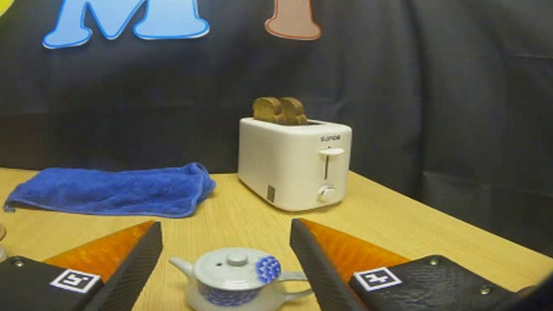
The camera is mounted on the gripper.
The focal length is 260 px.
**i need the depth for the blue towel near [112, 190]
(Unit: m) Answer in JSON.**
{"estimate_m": 0.346}

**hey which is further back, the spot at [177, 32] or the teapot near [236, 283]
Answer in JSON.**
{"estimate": "spot at [177, 32]"}

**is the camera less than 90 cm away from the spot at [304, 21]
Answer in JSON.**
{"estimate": true}

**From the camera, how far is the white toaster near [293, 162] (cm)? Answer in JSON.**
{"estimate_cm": 39.1}

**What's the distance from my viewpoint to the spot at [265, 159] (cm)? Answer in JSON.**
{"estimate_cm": 44.1}

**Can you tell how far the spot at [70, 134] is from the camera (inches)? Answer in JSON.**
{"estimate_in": 15.5}

